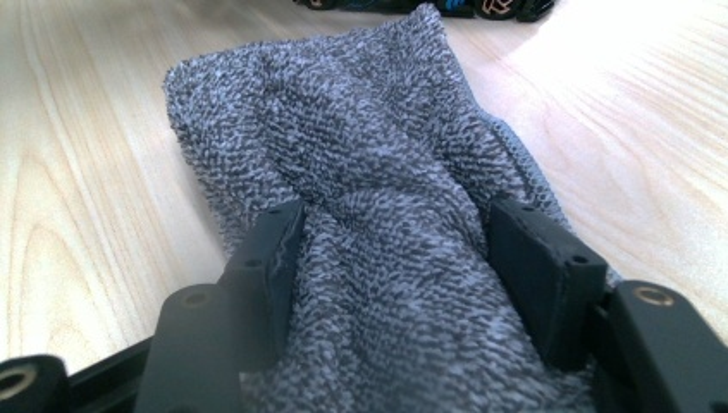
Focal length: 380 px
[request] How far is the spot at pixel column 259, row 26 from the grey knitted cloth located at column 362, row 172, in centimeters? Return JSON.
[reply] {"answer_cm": 13.9}
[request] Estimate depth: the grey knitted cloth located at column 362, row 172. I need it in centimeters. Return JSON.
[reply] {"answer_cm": 9.9}
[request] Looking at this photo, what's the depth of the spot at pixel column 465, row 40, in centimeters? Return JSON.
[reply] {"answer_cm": 17.6}
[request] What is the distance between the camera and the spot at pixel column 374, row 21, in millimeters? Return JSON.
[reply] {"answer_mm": 190}
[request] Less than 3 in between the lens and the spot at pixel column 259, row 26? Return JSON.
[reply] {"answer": false}
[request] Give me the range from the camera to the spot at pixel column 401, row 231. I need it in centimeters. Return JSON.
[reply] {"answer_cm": 8.9}
